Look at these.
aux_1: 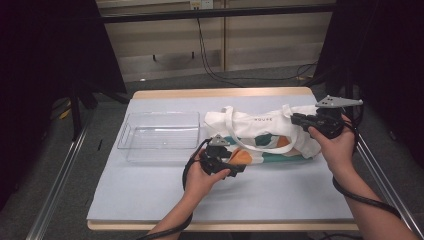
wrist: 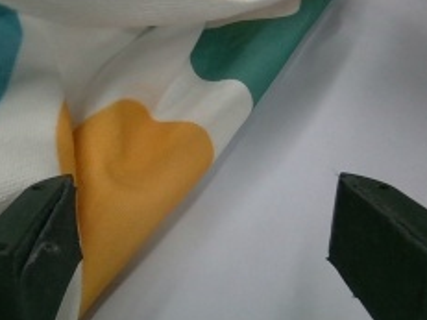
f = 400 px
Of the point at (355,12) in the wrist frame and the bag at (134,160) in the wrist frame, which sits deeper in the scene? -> The point at (355,12) in the wrist frame
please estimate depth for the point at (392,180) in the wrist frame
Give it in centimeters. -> Roughly 21.1 cm
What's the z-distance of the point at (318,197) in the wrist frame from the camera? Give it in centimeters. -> Roughly 19.0 cm
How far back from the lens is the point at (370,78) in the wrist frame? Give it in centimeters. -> Roughly 25.6 cm
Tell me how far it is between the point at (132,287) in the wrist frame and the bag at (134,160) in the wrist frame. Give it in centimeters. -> Roughly 4.5 cm
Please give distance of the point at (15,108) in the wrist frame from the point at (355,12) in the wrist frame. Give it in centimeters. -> Roughly 25.9 cm
